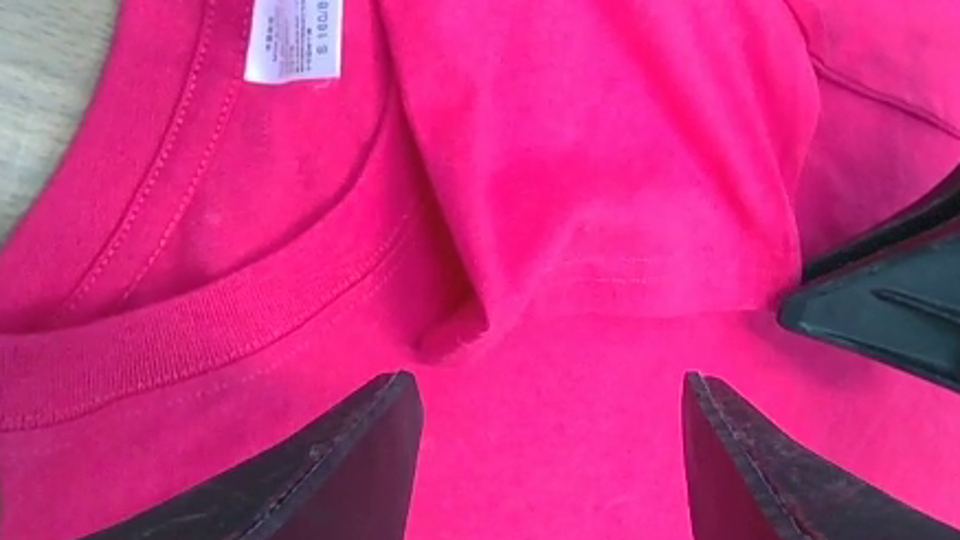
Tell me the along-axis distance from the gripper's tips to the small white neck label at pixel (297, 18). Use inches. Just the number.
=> 3.3
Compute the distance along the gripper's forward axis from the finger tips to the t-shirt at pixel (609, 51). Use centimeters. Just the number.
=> 15.0
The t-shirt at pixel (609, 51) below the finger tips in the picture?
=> no
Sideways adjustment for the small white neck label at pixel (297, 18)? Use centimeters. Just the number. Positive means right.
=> -5.6
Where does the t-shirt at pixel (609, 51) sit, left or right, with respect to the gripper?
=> right
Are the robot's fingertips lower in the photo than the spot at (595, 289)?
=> yes
